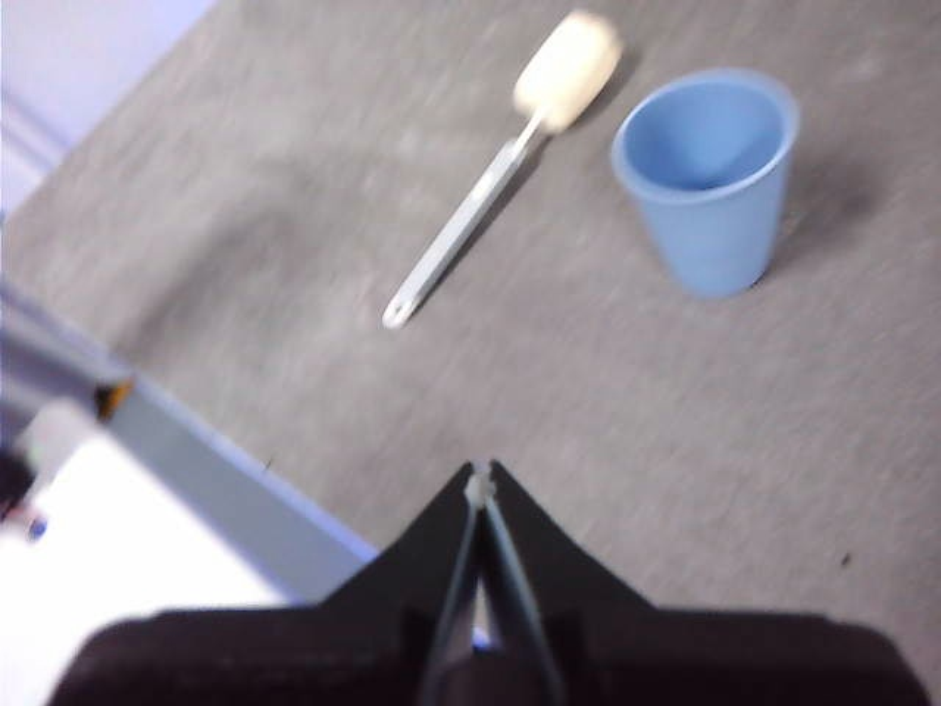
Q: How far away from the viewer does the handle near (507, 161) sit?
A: roughly 48.6 cm
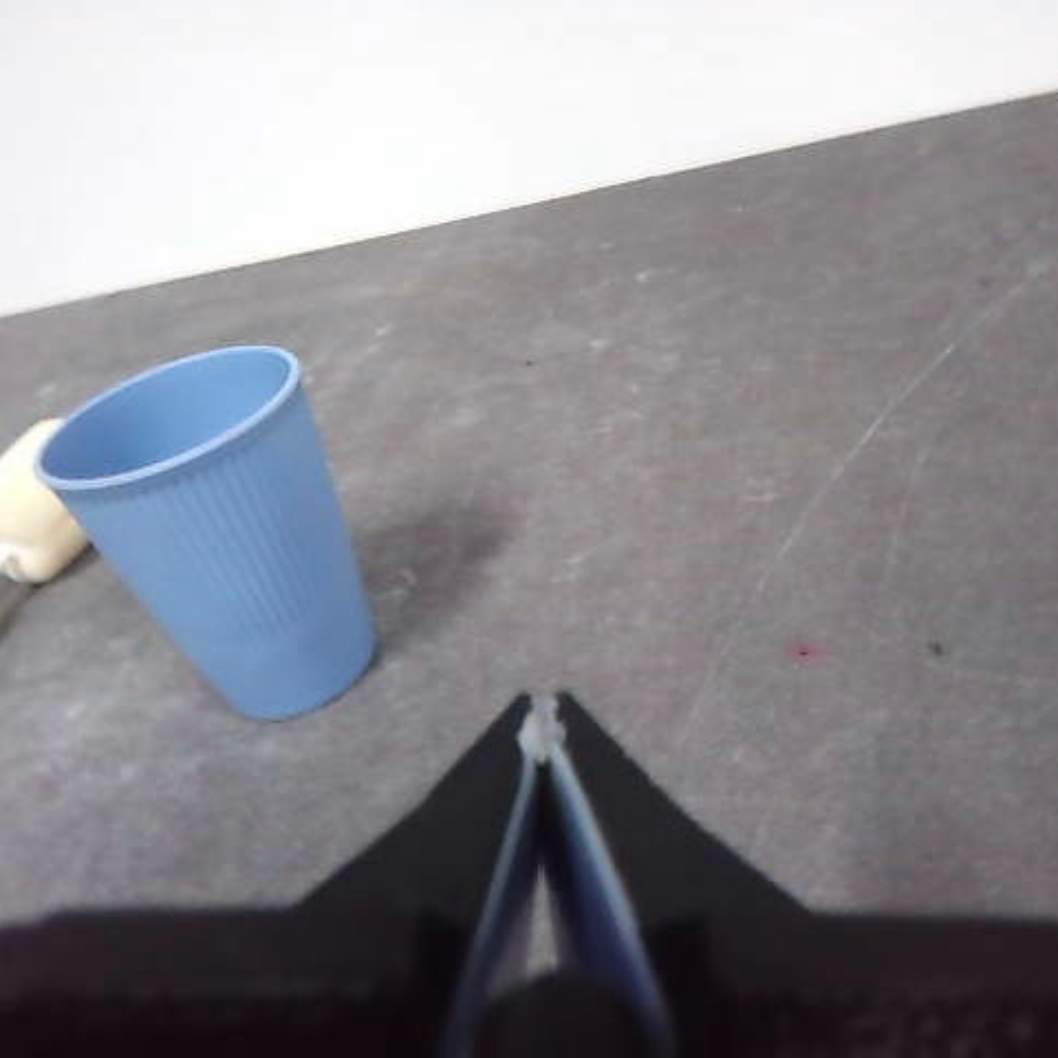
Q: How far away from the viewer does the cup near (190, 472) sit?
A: roughly 27.3 cm
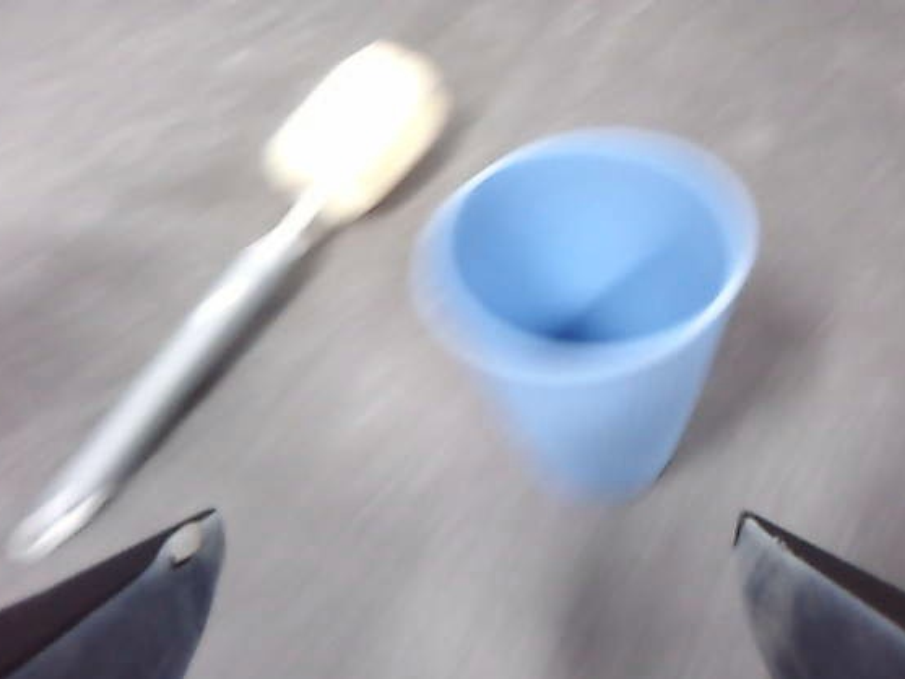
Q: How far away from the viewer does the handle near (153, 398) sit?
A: roughly 29.8 cm
